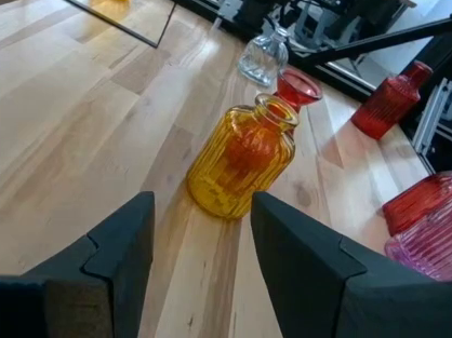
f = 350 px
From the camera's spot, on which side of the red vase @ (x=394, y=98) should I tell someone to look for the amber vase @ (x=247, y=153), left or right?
left
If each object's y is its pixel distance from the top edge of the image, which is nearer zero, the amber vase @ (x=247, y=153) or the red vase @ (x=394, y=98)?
the red vase
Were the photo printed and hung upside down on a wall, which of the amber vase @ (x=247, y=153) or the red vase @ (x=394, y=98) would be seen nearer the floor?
the red vase
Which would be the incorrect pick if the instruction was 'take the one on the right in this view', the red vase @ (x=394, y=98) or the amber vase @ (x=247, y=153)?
the amber vase
